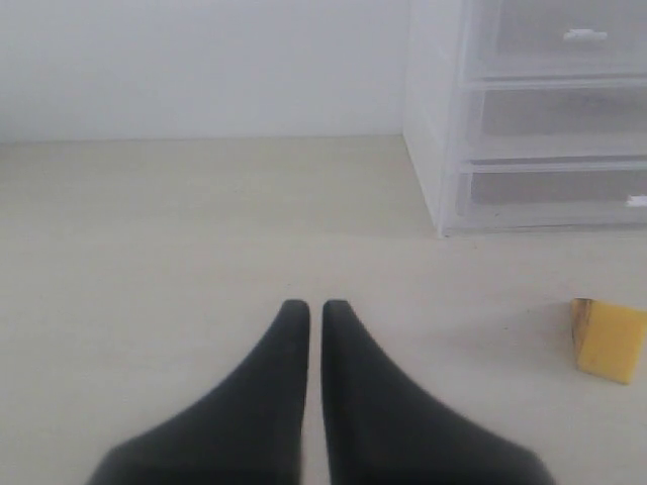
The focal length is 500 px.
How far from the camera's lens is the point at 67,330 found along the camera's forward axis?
1.276ft

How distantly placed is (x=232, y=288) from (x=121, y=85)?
379mm

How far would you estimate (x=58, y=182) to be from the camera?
1.978 ft

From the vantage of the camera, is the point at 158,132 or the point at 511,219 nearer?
the point at 511,219

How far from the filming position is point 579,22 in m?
0.386

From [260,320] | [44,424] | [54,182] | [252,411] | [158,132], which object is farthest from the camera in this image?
[158,132]

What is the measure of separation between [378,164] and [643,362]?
0.351 m

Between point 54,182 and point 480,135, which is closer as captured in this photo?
point 480,135

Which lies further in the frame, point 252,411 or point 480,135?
point 480,135

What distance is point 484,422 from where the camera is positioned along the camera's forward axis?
30.8cm

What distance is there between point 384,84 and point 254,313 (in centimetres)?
38.1

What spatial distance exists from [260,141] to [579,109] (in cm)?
40.1

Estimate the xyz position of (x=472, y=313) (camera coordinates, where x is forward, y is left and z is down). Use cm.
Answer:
(38.8, -11.7, 7.3)

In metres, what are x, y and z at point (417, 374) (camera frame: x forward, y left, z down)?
(0.341, -0.065, 0.105)

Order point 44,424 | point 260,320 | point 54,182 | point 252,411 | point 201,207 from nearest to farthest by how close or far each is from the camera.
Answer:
point 252,411
point 44,424
point 260,320
point 201,207
point 54,182

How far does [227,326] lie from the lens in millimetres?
386

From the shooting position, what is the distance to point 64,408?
0.328 meters

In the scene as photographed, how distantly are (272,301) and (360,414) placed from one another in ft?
1.132

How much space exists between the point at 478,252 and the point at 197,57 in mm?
422

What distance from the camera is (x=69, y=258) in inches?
18.53

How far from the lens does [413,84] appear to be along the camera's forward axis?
586 millimetres

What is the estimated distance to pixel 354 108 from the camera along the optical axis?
66.7 centimetres

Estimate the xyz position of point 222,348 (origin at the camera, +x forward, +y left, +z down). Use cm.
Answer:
(36.7, 7.2, 9.4)
